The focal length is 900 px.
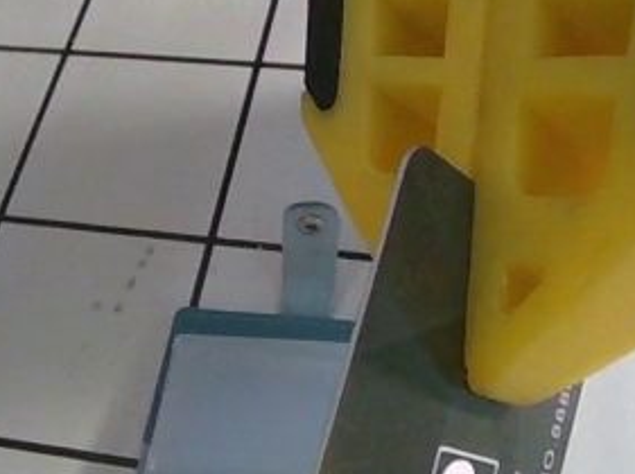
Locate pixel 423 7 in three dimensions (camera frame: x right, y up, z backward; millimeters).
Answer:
(12, 26, -104)

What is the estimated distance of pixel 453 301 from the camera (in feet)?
0.317

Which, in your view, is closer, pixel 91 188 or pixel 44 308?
pixel 44 308

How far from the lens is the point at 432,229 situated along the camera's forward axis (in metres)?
0.093

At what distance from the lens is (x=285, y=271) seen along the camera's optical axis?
35.9 centimetres

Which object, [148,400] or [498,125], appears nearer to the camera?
[498,125]

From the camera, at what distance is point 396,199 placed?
0.088m

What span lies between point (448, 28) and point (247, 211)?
0.971 ft

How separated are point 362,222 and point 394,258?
0.80 inches

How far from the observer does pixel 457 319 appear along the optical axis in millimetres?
98

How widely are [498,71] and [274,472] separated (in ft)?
0.821

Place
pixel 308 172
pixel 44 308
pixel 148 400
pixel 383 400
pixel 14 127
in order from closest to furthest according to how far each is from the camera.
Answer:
pixel 383 400
pixel 148 400
pixel 44 308
pixel 308 172
pixel 14 127

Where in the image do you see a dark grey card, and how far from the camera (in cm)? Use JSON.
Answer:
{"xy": [401, 445], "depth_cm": 9.2}

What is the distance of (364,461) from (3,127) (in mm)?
381

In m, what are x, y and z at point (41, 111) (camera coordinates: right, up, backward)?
(-0.134, 0.061, -0.431)

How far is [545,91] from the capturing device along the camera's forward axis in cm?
9.1

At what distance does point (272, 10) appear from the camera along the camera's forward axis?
0.451 meters

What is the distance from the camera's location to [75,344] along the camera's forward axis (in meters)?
0.364
